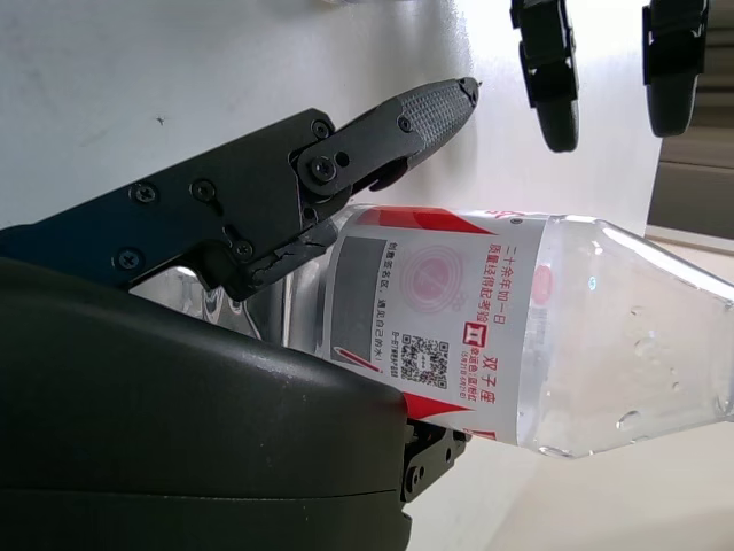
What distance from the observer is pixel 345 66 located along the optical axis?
0.601 ft

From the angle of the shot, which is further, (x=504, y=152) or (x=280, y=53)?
(x=504, y=152)

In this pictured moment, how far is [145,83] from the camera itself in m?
0.132

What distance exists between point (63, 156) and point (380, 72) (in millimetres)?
128

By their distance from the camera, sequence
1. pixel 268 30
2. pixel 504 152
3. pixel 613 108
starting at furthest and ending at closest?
1. pixel 613 108
2. pixel 504 152
3. pixel 268 30

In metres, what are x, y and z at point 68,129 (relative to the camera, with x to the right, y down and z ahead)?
(-0.085, -0.041, 0.123)

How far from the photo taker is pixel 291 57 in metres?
0.165

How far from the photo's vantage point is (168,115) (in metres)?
0.140

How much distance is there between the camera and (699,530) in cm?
61.0

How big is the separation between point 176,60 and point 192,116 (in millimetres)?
17

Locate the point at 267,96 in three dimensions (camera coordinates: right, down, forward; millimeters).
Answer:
(-39, -65, 162)

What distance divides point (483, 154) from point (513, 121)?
0.038 m

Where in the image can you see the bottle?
[516,333]

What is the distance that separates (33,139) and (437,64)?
0.175 meters

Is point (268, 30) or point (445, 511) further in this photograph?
point (445, 511)

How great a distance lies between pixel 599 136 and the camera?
1.332 ft

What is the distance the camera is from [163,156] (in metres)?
0.141

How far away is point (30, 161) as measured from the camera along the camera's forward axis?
4.66 inches
